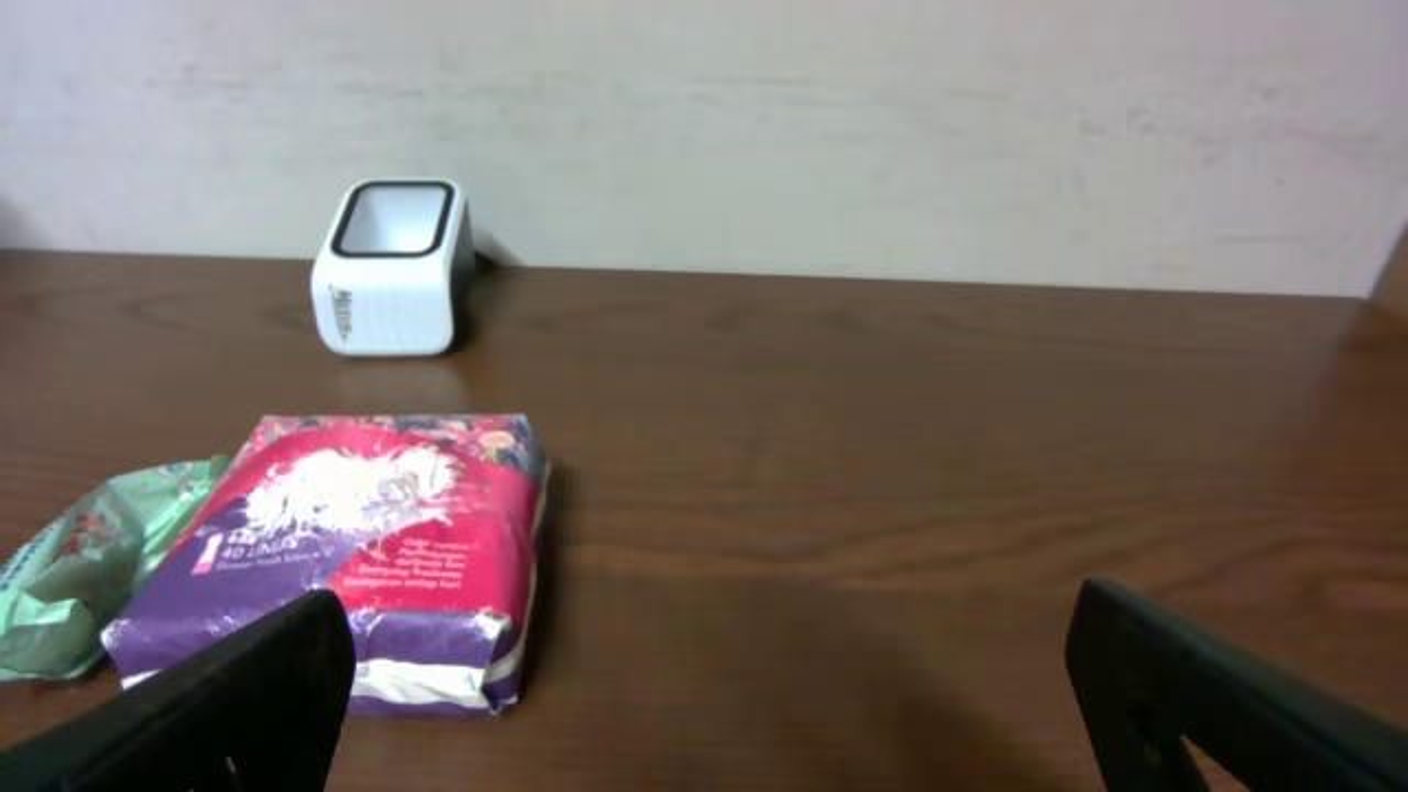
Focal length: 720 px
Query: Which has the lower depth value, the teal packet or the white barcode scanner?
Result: The teal packet
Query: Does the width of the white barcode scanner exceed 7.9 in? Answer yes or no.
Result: No
